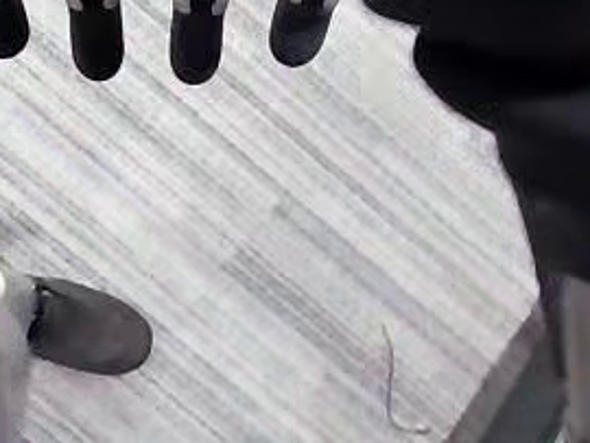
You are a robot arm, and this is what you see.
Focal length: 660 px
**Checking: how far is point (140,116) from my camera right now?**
About 58.2 centimetres

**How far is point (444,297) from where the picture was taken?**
About 67.0 centimetres

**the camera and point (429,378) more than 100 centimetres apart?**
No

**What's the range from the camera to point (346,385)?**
About 61.8 centimetres

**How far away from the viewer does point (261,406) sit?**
About 58.4 centimetres

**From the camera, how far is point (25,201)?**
About 53.1 centimetres

